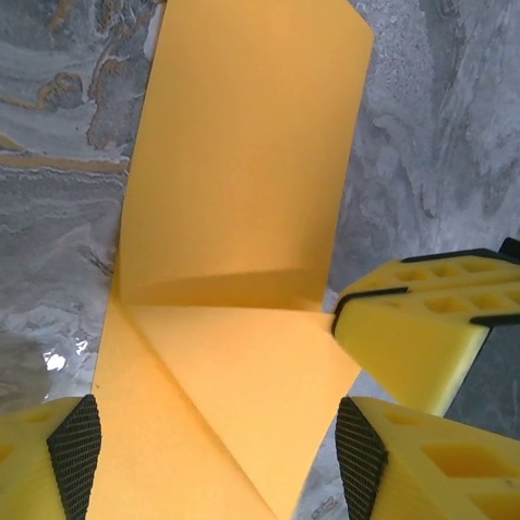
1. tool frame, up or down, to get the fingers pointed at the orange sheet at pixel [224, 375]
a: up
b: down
b
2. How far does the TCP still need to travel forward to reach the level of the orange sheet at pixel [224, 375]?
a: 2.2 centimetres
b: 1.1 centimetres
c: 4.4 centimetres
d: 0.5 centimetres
c
